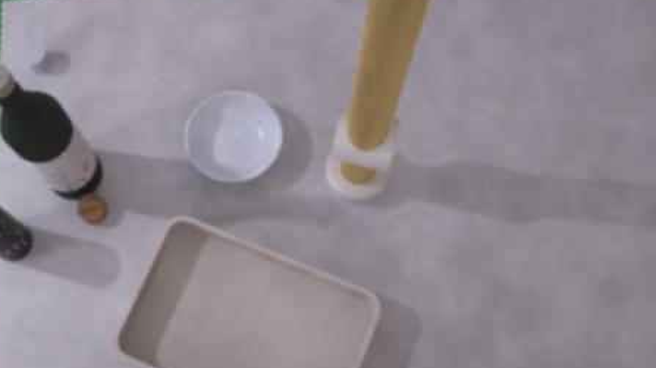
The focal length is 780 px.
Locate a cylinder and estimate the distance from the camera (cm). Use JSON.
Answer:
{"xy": [93, 208], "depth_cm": 99.2}

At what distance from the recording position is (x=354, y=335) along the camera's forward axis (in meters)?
0.977

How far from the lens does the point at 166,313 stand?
0.974 metres

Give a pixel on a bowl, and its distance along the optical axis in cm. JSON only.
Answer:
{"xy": [234, 137], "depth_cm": 105.1}

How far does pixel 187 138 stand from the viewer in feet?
3.329

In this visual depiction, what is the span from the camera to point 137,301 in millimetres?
947

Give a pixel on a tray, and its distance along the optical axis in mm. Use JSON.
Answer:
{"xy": [248, 329], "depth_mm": 973}

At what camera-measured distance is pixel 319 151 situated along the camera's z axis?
41.49 inches

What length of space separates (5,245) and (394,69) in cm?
53.3

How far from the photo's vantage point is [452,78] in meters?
1.094

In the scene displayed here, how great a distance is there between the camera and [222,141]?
1.048 m

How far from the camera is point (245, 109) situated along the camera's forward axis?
1.053 m

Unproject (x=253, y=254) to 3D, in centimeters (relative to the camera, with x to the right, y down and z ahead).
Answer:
(-9.7, 9.1, 99.9)

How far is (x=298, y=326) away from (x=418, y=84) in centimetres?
37.2

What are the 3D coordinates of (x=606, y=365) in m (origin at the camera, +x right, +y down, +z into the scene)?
(0.335, 0.222, 0.983)
